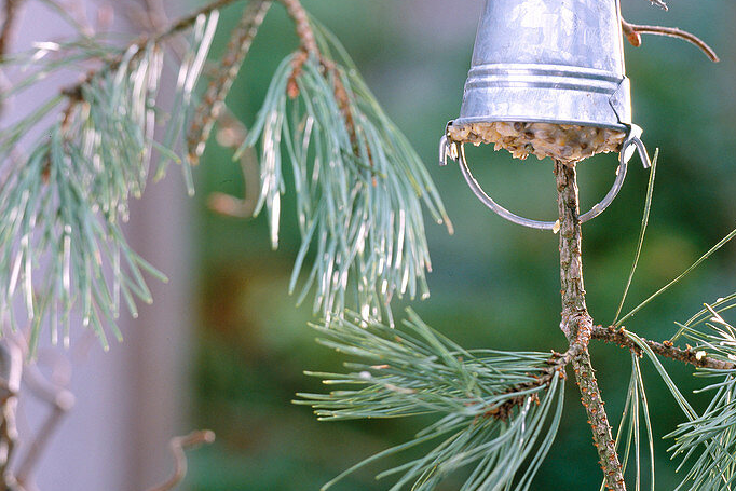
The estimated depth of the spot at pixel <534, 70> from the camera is 62.0 centimetres.
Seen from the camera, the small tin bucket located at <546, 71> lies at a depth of 61.9 centimetres.
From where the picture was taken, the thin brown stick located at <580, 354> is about 61.1 centimetres away.
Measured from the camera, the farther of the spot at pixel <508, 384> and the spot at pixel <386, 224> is the spot at pixel <386, 224>.
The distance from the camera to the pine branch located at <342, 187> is 75.9 centimetres.
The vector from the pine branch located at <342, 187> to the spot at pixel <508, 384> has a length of 15.2 centimetres.
